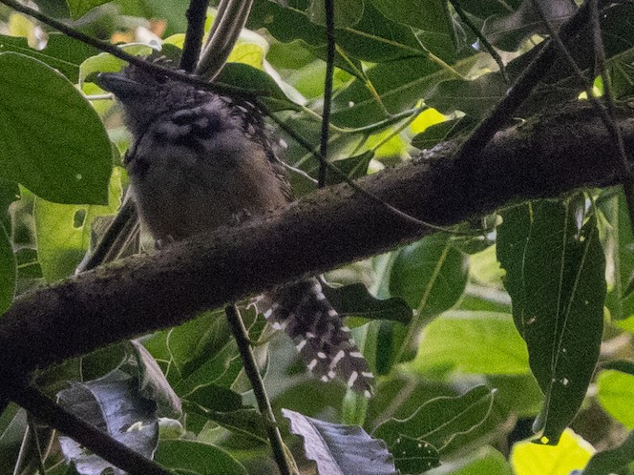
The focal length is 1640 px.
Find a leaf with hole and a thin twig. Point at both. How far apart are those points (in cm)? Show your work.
Leaf with hole: pixel (555, 300), depth ≈ 70.8 cm
Thin twig: pixel (273, 429), depth ≈ 64.7 cm
Difference in the image plane ≈ 13.3 cm
Depth difference = 70.8 − 64.7 = 6.1 cm
Straight-line distance = √(difference in the image plane² + depth difference²) = √(13.3² + 6.1²) = 14.6 cm
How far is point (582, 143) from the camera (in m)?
0.61
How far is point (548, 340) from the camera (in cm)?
70.0
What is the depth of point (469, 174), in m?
0.61
